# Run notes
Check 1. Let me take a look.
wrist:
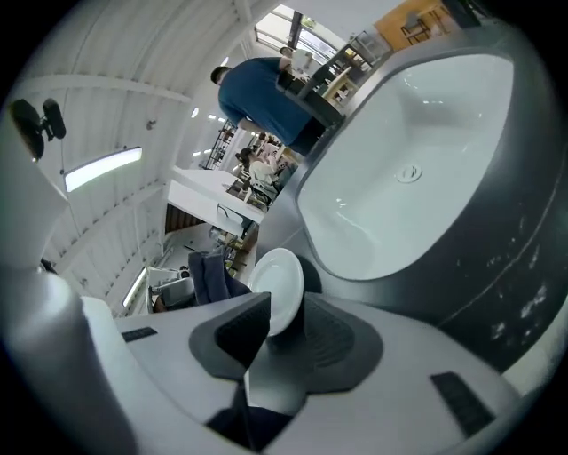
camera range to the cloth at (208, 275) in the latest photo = 14.5 centimetres.
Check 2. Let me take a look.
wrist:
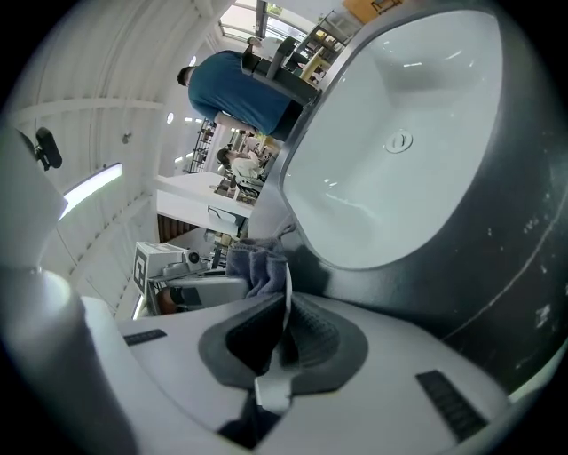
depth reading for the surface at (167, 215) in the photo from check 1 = 307.8 centimetres.
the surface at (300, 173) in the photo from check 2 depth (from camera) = 27.6 centimetres.
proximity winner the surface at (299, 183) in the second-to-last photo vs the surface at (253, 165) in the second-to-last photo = The surface at (299, 183) in the second-to-last photo.
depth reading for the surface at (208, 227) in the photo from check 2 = 321.7 centimetres.
